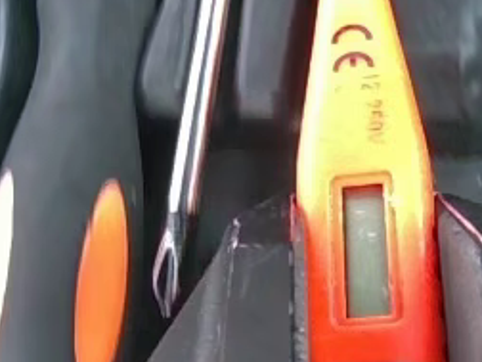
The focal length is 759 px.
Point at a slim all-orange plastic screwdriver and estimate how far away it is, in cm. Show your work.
Location: (365, 298)
Opposite edges: (297, 225), (432, 220)
Size in the image = √((432 - 297)² + (225 - 220)²) = 135 px
True size ≈ 1.6 cm
Depth = focal length · true size / size in the image = 759 · 1.6 / 135 = 9.0 cm
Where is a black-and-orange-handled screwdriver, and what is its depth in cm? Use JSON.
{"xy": [58, 277], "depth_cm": 10.7}
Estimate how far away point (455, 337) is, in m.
0.081
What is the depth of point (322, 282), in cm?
8.6
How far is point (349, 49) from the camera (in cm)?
10.0
